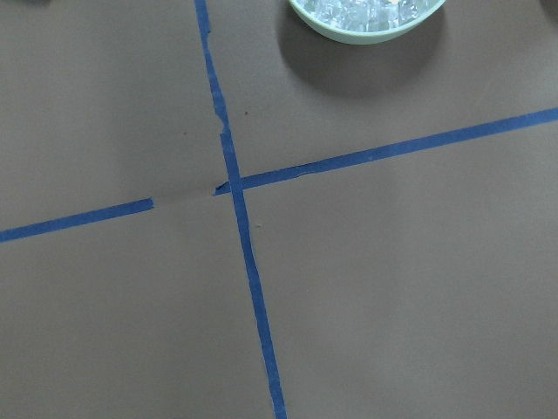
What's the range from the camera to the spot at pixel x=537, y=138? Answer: 32.0 cm
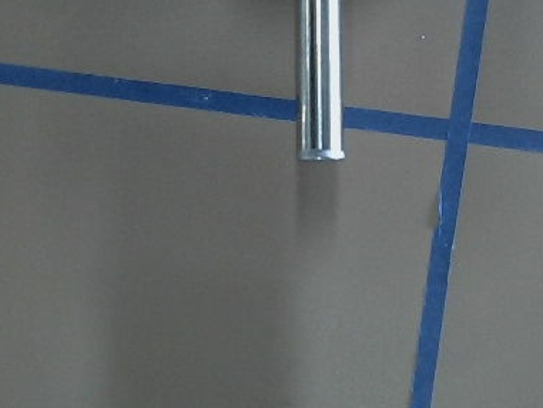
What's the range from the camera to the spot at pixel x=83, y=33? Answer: 31.3 cm
